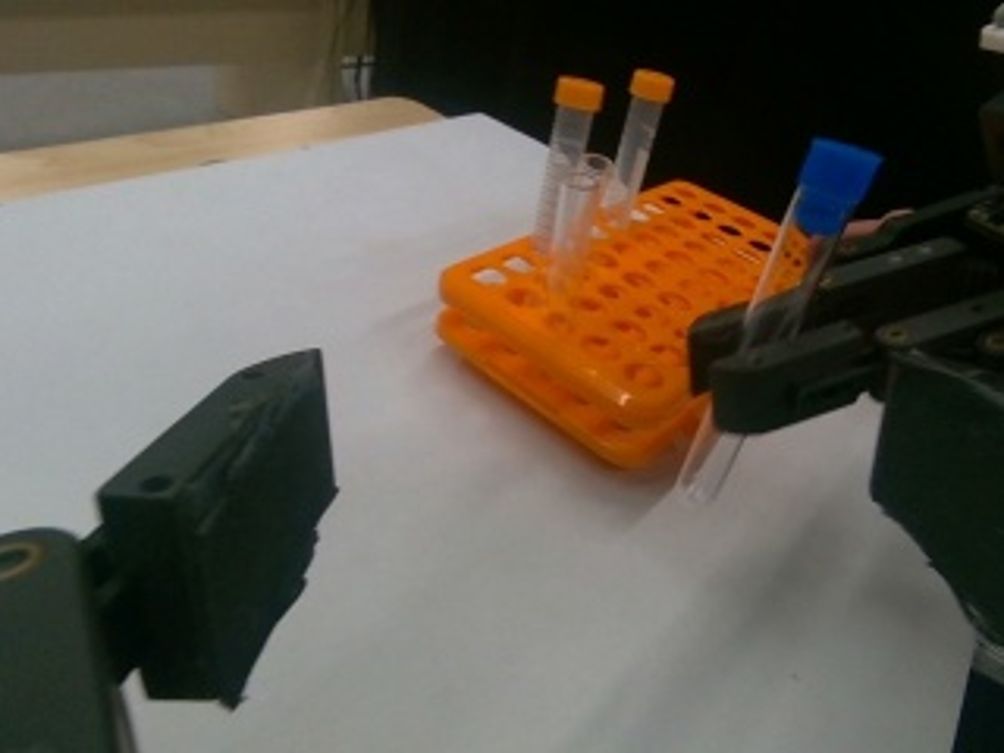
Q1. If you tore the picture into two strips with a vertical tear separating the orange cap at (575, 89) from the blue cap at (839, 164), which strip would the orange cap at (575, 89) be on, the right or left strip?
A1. left

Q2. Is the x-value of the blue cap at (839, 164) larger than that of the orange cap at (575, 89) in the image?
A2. yes

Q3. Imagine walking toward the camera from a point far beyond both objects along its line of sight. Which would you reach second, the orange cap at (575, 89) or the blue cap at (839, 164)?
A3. the blue cap

